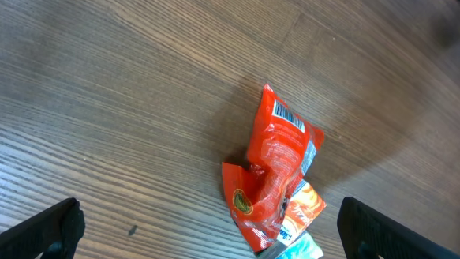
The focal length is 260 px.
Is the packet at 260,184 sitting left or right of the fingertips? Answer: right
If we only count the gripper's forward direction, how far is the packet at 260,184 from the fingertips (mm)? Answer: 124 millimeters
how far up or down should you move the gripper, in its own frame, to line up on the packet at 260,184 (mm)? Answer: down: 90 millimeters
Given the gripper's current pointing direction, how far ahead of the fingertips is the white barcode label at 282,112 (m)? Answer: 0.157 meters
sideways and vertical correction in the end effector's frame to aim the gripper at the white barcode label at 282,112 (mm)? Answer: right: 69 millimeters and down: 30 millimeters
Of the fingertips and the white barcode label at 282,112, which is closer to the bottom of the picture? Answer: the fingertips
